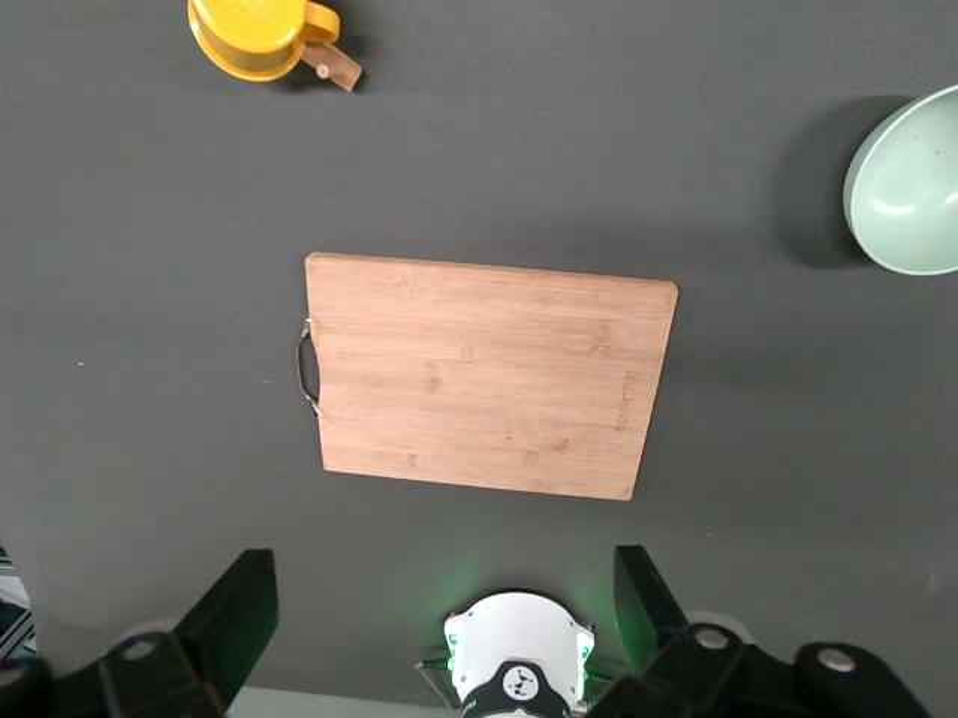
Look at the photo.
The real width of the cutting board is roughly 32.5 centimetres.
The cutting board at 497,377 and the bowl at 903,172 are 37.1 centimetres apart.
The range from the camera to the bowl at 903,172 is 45.1 centimetres.
